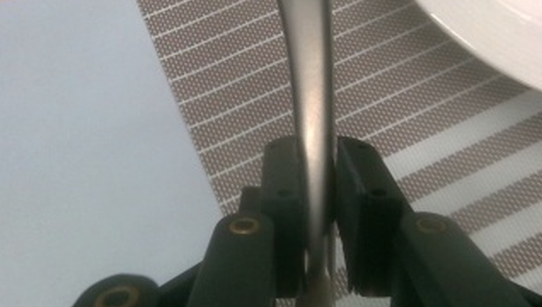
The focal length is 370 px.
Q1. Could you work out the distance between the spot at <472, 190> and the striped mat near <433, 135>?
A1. 1.1 in

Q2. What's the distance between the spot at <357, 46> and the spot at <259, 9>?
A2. 2.0 in

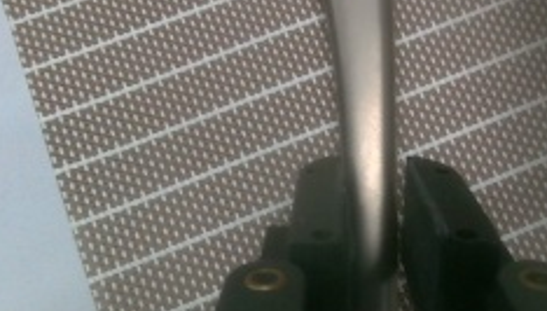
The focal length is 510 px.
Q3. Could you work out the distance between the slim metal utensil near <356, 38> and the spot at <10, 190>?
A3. 3.3 in

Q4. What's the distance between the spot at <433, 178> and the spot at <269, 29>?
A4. 2.2 in

